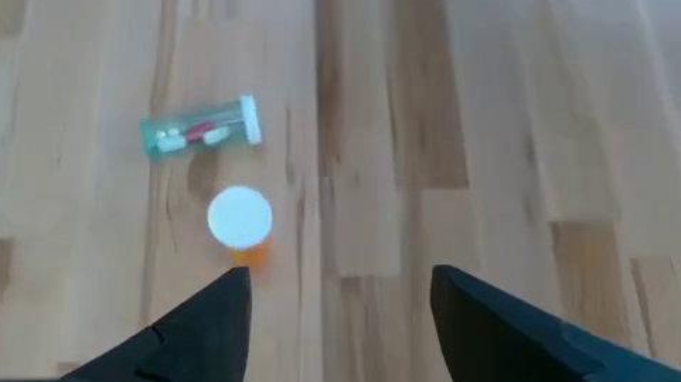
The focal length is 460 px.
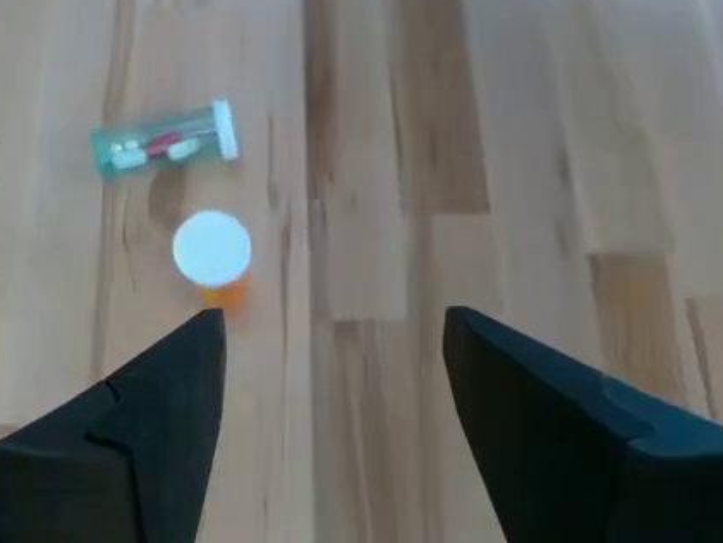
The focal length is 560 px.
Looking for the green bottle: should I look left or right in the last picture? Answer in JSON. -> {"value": "left"}
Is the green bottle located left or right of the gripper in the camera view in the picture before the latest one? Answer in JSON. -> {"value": "left"}
